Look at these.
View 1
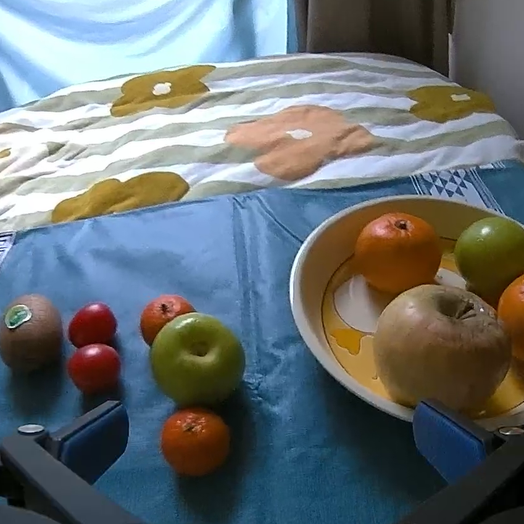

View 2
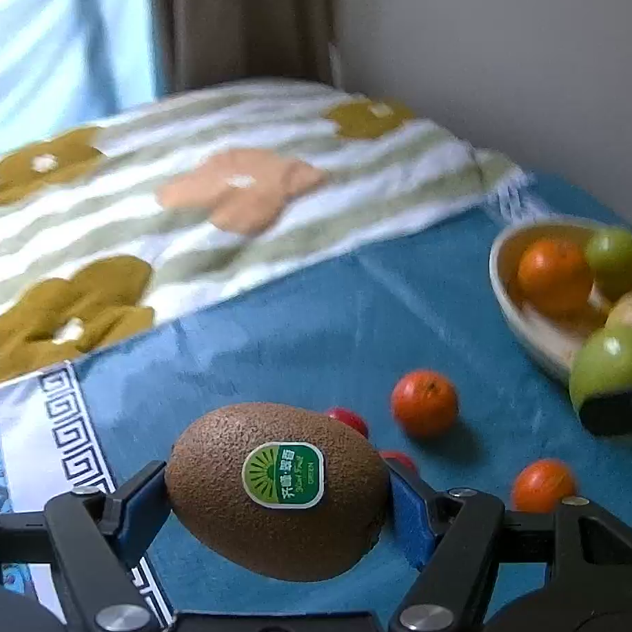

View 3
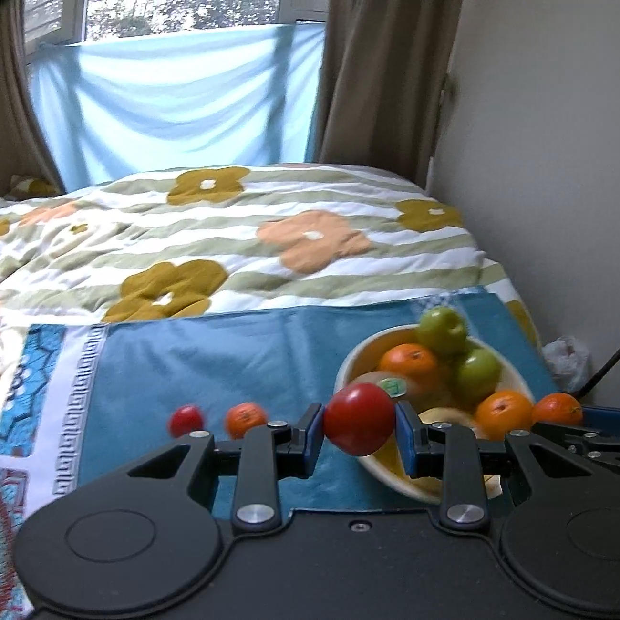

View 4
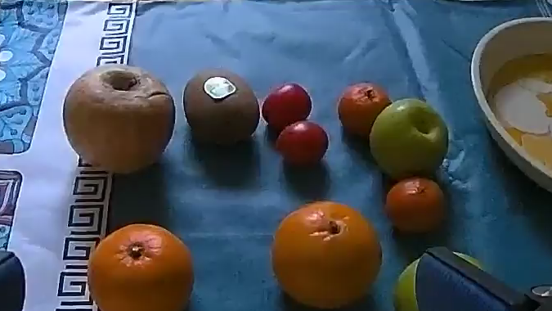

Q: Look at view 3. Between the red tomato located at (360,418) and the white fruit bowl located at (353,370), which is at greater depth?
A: The white fruit bowl lies farther out.
